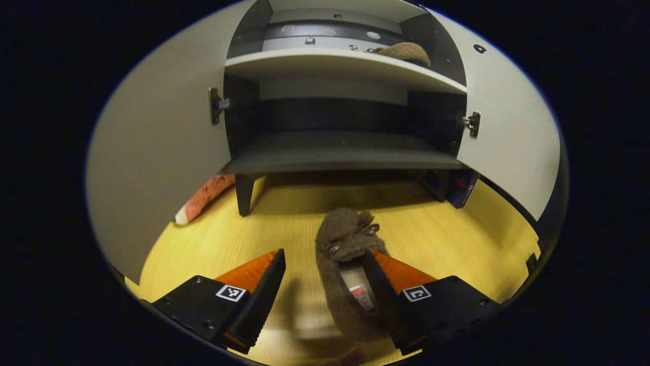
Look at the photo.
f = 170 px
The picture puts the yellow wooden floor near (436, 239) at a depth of 23.1 cm.
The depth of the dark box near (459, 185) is 28.7 cm.
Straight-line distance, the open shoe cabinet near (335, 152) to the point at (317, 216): 13.3 cm.
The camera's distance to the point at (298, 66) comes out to 23.1 cm.
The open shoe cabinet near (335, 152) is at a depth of 26.1 cm.
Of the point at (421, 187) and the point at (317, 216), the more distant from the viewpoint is the point at (421, 187).
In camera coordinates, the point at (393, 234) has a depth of 25.0 cm.
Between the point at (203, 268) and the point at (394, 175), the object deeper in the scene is the point at (394, 175).
